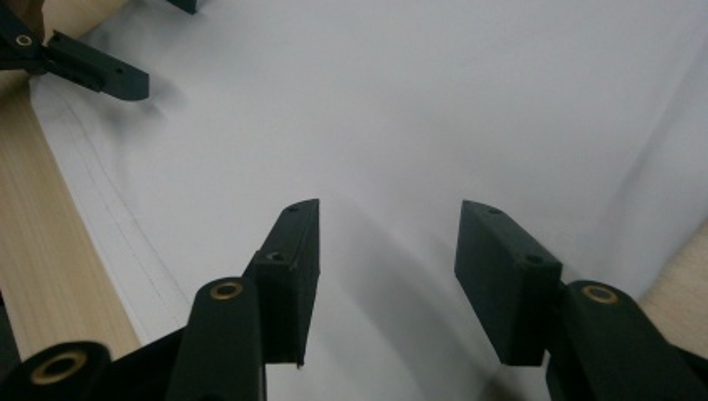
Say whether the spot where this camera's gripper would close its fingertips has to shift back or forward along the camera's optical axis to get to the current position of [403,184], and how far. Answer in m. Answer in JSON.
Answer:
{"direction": "forward", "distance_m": 0.022}

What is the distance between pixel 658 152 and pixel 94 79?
0.756ft

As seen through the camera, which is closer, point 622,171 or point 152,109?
point 622,171

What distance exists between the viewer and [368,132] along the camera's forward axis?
0.147 meters

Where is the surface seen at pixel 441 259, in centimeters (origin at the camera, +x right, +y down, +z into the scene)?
(2.9, 1.9, 12.0)

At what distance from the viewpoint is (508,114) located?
0.131m

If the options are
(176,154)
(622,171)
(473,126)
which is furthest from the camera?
(176,154)

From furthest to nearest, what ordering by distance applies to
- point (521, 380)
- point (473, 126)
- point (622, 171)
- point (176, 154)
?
point (176, 154) > point (473, 126) > point (622, 171) > point (521, 380)

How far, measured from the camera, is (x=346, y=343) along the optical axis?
0.120 metres

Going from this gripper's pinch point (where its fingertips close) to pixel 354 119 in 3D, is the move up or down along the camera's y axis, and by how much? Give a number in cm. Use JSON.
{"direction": "up", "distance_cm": 4.3}

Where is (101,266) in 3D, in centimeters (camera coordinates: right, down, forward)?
(-11.7, 3.0, 16.7)

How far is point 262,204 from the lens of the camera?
15.1 centimetres

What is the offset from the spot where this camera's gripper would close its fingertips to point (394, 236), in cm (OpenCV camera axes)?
(0.6, 0.4, 1.5)

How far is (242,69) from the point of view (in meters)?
0.187

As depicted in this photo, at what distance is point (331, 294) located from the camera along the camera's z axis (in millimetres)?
127

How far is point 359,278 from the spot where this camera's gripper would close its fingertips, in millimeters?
24

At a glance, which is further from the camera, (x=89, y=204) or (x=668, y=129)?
(x=89, y=204)

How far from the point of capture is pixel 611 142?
0.380 feet

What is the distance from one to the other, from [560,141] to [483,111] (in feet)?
0.093

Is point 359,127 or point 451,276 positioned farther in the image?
point 359,127

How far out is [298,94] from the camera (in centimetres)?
16.8

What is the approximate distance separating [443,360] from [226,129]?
0.137 metres

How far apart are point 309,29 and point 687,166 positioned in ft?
0.528

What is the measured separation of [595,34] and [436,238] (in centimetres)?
9.6

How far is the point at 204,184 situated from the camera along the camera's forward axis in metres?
0.166

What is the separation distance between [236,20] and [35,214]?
15.3 centimetres

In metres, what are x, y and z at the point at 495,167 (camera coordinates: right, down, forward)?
(0.049, -0.012, 0.125)
